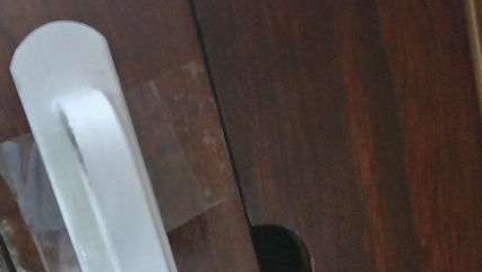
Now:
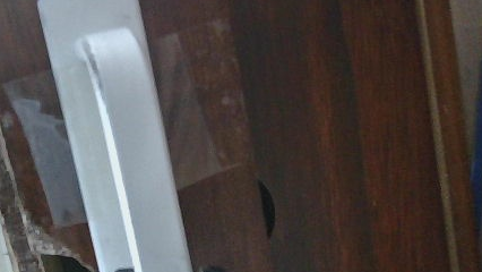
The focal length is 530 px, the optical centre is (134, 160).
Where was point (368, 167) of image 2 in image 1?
[415, 201]
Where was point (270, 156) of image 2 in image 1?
[304, 202]
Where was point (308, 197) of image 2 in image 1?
[348, 244]
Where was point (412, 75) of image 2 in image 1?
[463, 90]
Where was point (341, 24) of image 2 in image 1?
[379, 36]
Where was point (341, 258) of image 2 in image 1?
out of view
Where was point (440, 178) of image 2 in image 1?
out of view
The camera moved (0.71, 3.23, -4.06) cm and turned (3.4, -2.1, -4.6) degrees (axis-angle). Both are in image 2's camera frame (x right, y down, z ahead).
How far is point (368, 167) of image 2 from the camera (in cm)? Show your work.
Match in image 1: (415, 201)
Lens distortion: small
With the camera's turn undone = (415, 201) rotated by (-3.4, 2.1, 4.6) degrees = (437, 258)
Disparity in y = 258 - 167 = 91 px
Pixels from centre = 258 - 160 = 98 px
Depth = (focal length × move down - pixels from centre × move ahead) / disparity = (530 × 3.23 - 98 × (-4.06)) / 91 = (1711.9 - (-397.88)) / 91 = 2109.78 / 91 = 23.2 cm
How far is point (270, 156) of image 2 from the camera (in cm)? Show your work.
Match in image 1: (304, 202)
Lens distortion: small
With the camera's turn undone = (304, 202) rotated by (-3.4, 2.1, 4.6) degrees = (322, 249)
Disparity in y = 249 - 156 = 93 px
Pixels from centre = 249 - 160 = 89 px
Depth = (focal length × move down - pixels from centre × move ahead) / disparity = (530 × 3.23 - 89 × (-4.06)) / 93 = (1711.9 - (-361.34)) / 93 = 2073.24 / 93 = 22.3 cm
